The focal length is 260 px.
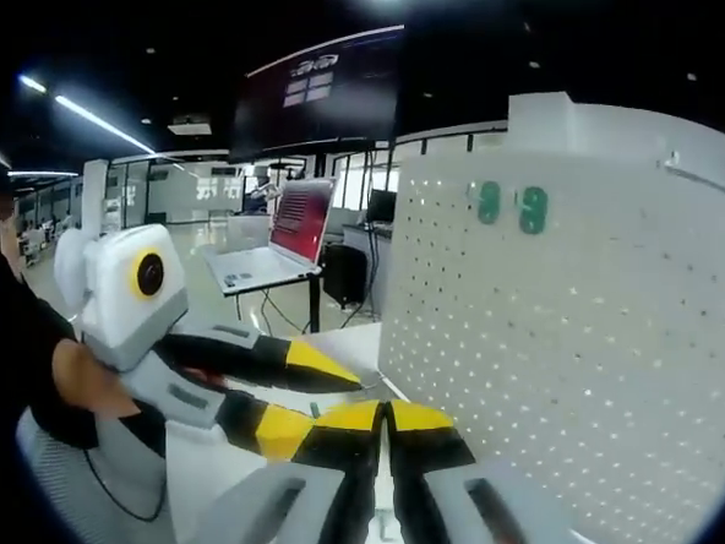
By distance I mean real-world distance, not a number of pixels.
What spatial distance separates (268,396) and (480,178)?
0.424m

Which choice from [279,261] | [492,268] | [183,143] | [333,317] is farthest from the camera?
[183,143]

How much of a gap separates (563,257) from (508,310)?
3.06 inches

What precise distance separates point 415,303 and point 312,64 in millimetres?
678

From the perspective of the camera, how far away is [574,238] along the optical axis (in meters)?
0.158

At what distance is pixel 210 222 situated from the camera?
5.236 m

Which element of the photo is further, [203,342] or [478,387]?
[478,387]

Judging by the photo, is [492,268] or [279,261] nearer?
[492,268]

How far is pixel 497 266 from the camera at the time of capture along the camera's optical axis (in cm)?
23.2

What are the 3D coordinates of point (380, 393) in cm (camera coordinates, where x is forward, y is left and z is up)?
(39.8, -2.7, -20.3)

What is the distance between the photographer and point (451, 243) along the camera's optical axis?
0.286m

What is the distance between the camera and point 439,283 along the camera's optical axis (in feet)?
1.007

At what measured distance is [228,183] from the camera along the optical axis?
5202 mm

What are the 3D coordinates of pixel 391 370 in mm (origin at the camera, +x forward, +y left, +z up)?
(412, -47, -165)

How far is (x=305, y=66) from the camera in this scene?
1.793 feet

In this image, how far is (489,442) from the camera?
233mm

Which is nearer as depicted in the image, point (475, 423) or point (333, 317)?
point (475, 423)

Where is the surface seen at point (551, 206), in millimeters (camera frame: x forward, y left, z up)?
(175, -161, 58)

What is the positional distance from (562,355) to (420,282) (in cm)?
20.5

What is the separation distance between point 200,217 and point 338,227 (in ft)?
12.215

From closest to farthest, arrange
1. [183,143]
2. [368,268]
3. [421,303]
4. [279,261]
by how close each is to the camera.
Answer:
[421,303]
[279,261]
[368,268]
[183,143]

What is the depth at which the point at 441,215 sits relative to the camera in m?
0.296

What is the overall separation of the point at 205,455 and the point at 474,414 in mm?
347
